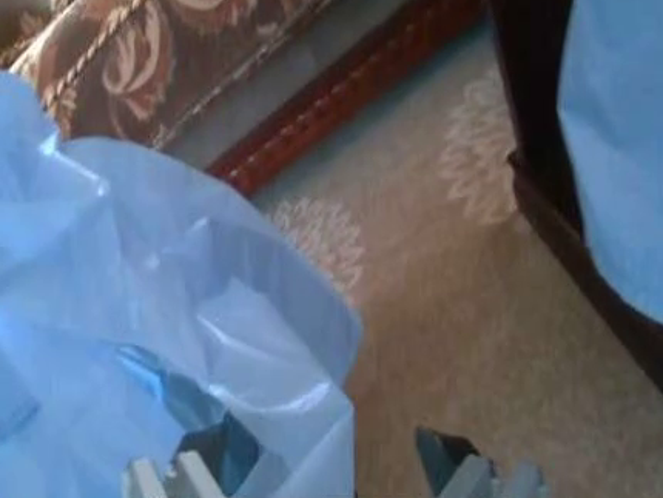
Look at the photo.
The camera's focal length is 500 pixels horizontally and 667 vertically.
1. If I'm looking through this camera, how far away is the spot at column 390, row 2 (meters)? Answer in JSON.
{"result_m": 0.946}
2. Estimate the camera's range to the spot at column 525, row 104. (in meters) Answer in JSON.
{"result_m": 0.650}
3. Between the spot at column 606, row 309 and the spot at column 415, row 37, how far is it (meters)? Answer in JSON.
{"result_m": 0.538}
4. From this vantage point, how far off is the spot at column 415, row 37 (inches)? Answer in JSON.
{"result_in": 38.2}
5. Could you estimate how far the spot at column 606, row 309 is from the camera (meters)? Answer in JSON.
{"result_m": 0.591}
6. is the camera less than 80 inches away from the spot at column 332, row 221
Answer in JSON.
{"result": true}
